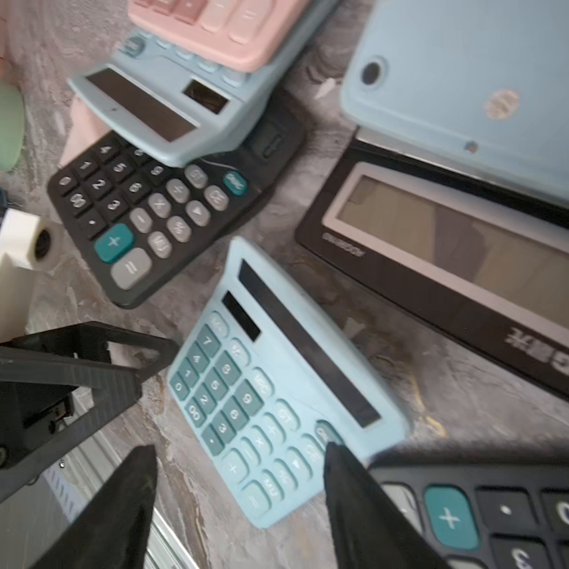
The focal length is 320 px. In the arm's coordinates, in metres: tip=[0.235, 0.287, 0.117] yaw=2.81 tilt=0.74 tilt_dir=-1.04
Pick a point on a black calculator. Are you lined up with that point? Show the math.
Black calculator: pixel (142, 212)
Going straight down, the gripper lands at: (328, 391)
Offset right in the image ≈ -0.104 m
Offset up in the image ≈ 0.088 m
Image right, in the arm's axes = (cos(yaw), sin(yaw)) = (cos(2.81), sin(2.81)) = (-0.946, 0.326)
Image up, in the arm's axes = (-sin(yaw), cos(yaw)) = (-0.326, -0.946)
Move = offset right × image right + offset up × image up = -0.104 × (-0.946, 0.326) + 0.088 × (-0.326, -0.946) = (0.070, -0.117) m
Target = tip + move = (0.235, 0.287) + (0.070, -0.117) = (0.305, 0.170) m
Length of the move = √(0.070² + (-0.117)²) = 0.136 m
Lined up (within 0.02 m)? 0.136 ≥ 0.02, so no
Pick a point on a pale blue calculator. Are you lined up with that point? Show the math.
Pale blue calculator: pixel (278, 388)
Going straight down, the gripper lands at: (328, 391)
Offset right in the image ≈ -0.032 m
Offset up in the image ≈ -0.007 m
Image right, in the arm's axes = (cos(yaw), sin(yaw)) = (cos(2.81), sin(2.81)) = (-0.946, 0.326)
Image up, in the arm's axes = (-sin(yaw), cos(yaw)) = (-0.326, -0.946)
Move = offset right × image right + offset up × image up = -0.032 × (-0.946, 0.326) + (-0.007) × (-0.326, -0.946) = (0.033, -0.004) m
Target = tip + move = (0.235, 0.287) + (0.033, -0.004) = (0.268, 0.283) m
Length of the move = √(0.033² + (-0.004)²) = 0.033 m
Lined up (within 0.02 m)? 0.033 ≥ 0.02, so no
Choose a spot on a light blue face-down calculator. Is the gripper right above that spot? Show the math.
Light blue face-down calculator: pixel (186, 107)
Going straight down, the gripper lands at: (328, 391)
Offset right in the image ≈ -0.073 m
Offset up in the image ≈ 0.139 m
Image right, in the arm's axes = (cos(yaw), sin(yaw)) = (cos(2.81), sin(2.81)) = (-0.946, 0.326)
Image up, in the arm's axes = (-sin(yaw), cos(yaw)) = (-0.326, -0.946)
Move = offset right × image right + offset up × image up = -0.073 × (-0.946, 0.326) + 0.139 × (-0.326, -0.946) = (0.024, -0.155) m
Target = tip + move = (0.235, 0.287) + (0.024, -0.155) = (0.259, 0.132) m
Length of the move = √(0.024² + (-0.155)²) = 0.157 m
Lined up (within 0.02 m)? 0.157 ≥ 0.02, so no
